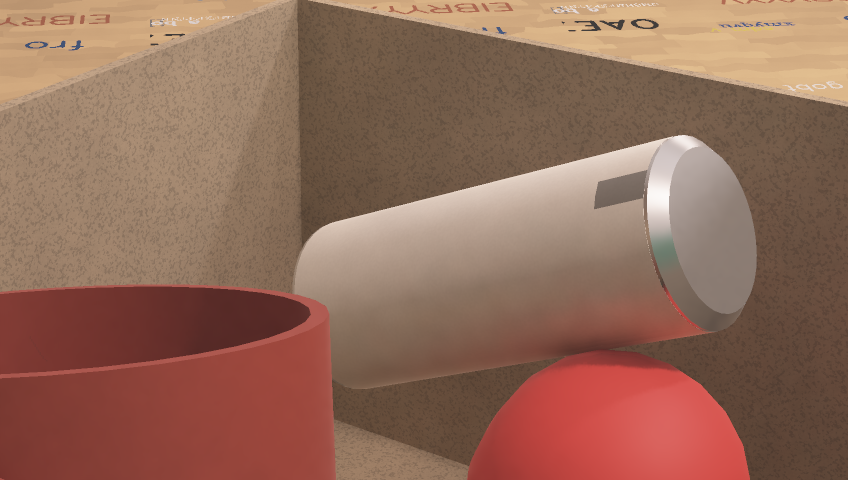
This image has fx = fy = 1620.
Give the depth of the can at pixel (536,266) relative to the camera. Reply in plain English.
The depth of the can at pixel (536,266) is 0.431m.
Q: distance between the point at (735,435) and the point at (309,418)? Reply in plain English.
The direct distance between the point at (735,435) and the point at (309,418) works out to 0.209m.
How far does the point at (447,279) lie from the point of view of this shot? Reply in plain English.
The distance from the camera to the point at (447,279) is 0.450m.
